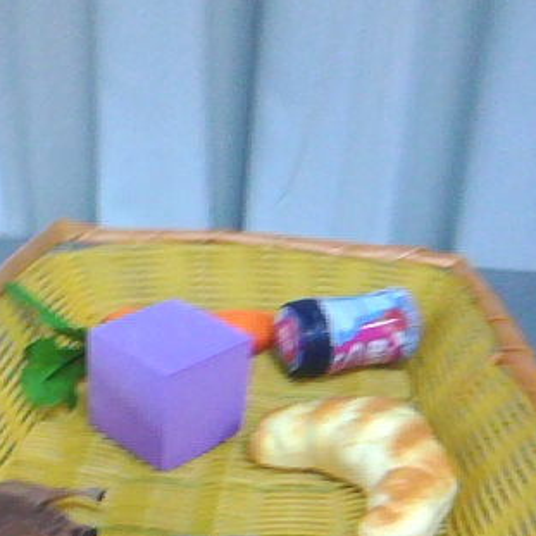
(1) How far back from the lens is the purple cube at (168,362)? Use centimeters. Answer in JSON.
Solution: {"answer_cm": 40.3}
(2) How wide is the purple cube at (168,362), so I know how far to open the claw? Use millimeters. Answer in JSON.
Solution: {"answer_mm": 82}
